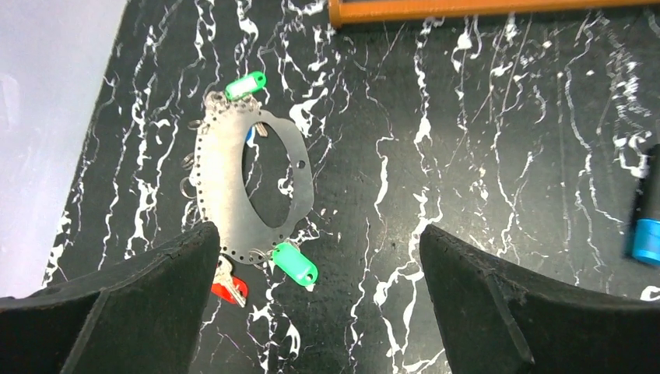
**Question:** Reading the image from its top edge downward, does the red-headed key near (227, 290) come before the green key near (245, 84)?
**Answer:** no

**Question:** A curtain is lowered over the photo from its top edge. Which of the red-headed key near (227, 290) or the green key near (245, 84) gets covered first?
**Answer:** the green key

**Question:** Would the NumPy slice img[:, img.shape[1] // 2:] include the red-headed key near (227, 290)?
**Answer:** no

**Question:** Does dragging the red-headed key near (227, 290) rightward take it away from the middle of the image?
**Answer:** no

